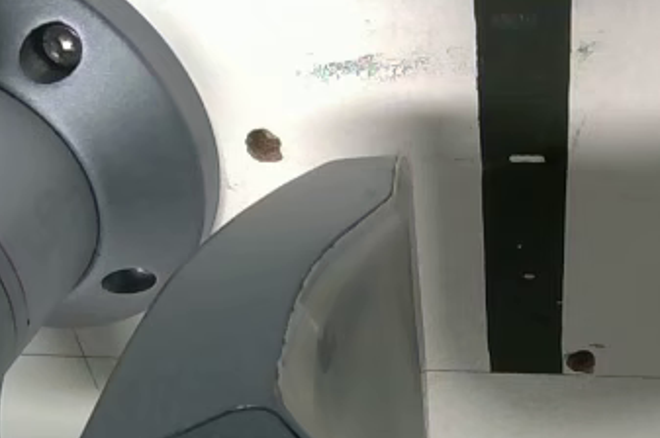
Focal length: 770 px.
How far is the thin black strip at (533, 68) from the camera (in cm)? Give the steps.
Actual span ≈ 2.0 cm
Edge pixels: (476, 67), (568, 69)
Span in pixels = √((568 - 476)² + (69 - 67)²) = 92 px
Distance = focal length · actual span / span in pixels = 770 · 2.0 / 92 = 16.7 cm
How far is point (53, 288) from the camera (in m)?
0.164
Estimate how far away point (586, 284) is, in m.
0.196
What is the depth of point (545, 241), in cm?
19.0
